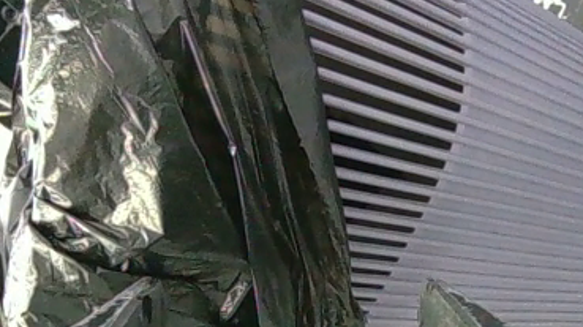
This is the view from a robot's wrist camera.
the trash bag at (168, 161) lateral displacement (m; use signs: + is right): -0.03
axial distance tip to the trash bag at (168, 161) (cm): 1
